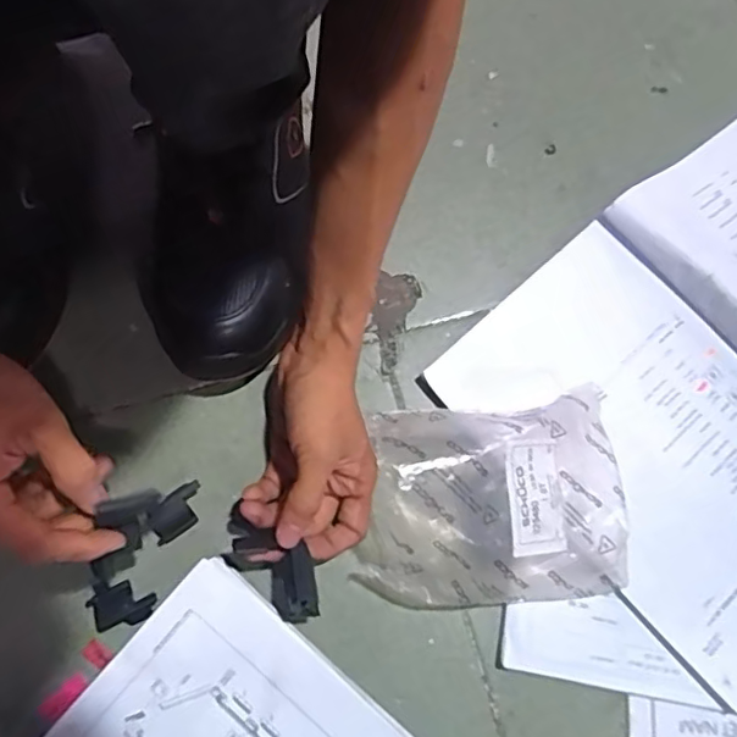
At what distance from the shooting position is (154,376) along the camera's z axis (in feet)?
1.608

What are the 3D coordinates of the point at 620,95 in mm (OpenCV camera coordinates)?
(209, -226, 572)

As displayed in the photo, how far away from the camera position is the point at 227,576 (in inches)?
16.98

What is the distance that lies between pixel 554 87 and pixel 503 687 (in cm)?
46.1

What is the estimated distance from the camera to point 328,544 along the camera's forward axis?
1.430 ft

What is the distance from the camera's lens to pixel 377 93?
0.353 metres

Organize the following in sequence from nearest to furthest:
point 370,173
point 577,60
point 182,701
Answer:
point 370,173, point 182,701, point 577,60

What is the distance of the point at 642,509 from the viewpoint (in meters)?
0.460

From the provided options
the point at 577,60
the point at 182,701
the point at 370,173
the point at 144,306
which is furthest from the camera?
the point at 577,60

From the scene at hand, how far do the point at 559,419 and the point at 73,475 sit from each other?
282 mm

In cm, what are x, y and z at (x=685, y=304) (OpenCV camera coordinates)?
(22.8, -4.6, 49.8)

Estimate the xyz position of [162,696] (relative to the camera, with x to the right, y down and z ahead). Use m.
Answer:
(-0.123, 0.196, 0.412)

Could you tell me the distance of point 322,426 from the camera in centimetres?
41.3

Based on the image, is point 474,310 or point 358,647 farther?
point 474,310

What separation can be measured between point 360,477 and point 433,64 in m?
0.242

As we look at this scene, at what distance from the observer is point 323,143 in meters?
0.384

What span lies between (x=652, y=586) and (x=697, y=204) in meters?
0.286

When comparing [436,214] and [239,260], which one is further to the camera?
[436,214]

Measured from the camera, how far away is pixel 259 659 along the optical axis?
16.48 inches

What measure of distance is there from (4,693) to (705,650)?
17.09 inches

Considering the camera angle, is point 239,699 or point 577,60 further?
point 577,60

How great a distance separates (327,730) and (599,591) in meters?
0.189

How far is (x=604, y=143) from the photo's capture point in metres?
0.557
